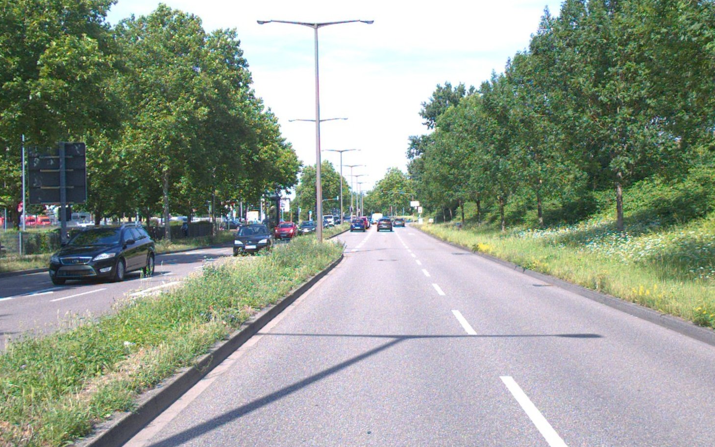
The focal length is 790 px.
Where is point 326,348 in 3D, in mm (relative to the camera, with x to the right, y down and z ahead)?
(-385, 1466, 9801)

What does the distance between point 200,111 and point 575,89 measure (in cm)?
2868

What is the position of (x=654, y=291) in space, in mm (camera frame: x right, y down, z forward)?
(5137, 1121, 13428)

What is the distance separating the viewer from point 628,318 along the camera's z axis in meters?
12.8

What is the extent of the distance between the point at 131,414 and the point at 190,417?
580mm

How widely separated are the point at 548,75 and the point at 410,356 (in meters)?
21.5

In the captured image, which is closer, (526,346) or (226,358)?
(226,358)

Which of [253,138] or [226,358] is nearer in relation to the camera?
[226,358]

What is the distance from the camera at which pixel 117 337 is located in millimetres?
8680

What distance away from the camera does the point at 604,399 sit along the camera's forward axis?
687 centimetres

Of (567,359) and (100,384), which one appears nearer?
(100,384)

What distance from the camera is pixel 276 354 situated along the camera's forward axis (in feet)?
30.5

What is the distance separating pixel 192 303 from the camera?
1100cm

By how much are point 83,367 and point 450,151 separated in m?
55.1

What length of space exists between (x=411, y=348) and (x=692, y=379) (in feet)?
11.0

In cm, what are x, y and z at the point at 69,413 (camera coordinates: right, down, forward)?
(-181, 114, 510)

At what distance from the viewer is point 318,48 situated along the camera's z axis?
3624 cm

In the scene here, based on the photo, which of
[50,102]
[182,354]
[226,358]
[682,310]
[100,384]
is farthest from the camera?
[50,102]

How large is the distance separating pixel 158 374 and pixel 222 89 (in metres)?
46.0

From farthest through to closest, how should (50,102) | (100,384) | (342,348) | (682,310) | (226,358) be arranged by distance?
1. (50,102)
2. (682,310)
3. (342,348)
4. (226,358)
5. (100,384)

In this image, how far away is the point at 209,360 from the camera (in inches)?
320

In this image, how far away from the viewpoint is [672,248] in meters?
20.9

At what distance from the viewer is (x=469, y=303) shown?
1531 centimetres
